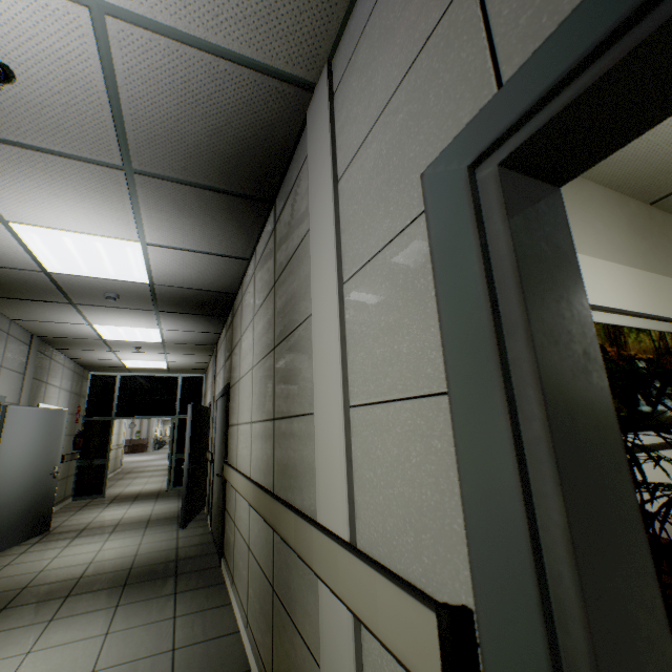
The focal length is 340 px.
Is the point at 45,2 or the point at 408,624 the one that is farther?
the point at 45,2

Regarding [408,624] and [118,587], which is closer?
[408,624]

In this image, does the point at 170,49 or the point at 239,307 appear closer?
the point at 170,49

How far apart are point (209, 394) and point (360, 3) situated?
26.2 ft

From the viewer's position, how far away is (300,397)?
5.78 feet

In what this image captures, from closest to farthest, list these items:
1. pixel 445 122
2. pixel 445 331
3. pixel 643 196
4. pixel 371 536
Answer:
pixel 445 331 < pixel 445 122 < pixel 371 536 < pixel 643 196

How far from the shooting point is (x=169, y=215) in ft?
9.10

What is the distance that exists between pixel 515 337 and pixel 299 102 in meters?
1.86

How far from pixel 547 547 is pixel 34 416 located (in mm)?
7171

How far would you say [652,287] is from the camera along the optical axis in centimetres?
256

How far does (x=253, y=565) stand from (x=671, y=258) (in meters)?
4.18

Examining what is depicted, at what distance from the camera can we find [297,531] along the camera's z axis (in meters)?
1.51

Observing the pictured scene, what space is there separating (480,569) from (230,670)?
263 cm

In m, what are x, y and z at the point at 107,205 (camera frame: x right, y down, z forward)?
(-1.78, -1.02, 2.61)

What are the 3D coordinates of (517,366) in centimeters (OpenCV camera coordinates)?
(33, 6, 62)

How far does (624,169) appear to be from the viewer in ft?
8.11

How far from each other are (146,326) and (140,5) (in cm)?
493

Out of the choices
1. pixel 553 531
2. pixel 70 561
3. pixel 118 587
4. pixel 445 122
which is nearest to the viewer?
pixel 553 531

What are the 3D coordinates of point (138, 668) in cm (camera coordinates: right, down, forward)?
(-137, 230, 232)

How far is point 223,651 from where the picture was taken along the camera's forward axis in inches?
96.8

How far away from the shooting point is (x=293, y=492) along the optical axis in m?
1.77

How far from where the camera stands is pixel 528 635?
21.3 inches

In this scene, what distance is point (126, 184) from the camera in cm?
240
